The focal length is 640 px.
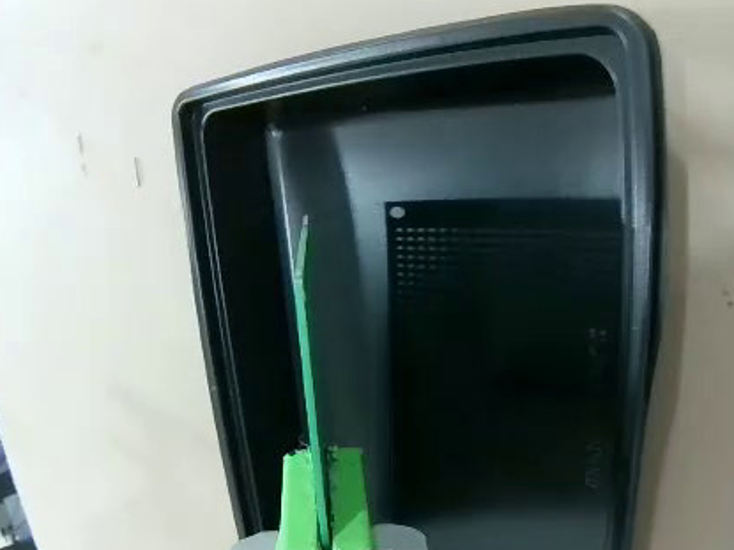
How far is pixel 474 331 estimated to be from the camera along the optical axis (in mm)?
166

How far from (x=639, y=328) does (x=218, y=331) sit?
5.04 inches

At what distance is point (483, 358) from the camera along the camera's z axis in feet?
0.544

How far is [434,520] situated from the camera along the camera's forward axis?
18.8cm

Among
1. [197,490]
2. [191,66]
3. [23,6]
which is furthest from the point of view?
[23,6]

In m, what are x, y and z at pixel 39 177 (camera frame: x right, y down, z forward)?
(-0.189, -0.059, 0.337)

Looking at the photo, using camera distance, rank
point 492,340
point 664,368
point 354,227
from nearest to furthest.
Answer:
point 664,368
point 492,340
point 354,227

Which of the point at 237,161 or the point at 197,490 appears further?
the point at 197,490

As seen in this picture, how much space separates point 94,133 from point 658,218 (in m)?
0.261

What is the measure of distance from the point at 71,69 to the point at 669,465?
0.307 m

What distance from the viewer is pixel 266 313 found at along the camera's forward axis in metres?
0.201

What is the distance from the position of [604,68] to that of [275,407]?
0.146 metres

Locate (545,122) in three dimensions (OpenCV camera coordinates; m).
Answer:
(0.041, -0.035, 0.141)

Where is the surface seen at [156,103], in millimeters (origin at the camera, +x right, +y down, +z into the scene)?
(-84, -70, 242)

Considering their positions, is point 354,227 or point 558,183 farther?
point 354,227

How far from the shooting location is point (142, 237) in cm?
26.9

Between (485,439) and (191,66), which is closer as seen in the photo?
(485,439)

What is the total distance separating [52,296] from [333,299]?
0.241 meters

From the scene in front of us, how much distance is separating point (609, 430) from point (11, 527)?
2688 millimetres

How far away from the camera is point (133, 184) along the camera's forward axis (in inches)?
10.46

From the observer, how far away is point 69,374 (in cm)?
36.3

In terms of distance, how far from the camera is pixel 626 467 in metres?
0.117

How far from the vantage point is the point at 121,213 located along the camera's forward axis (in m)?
0.279
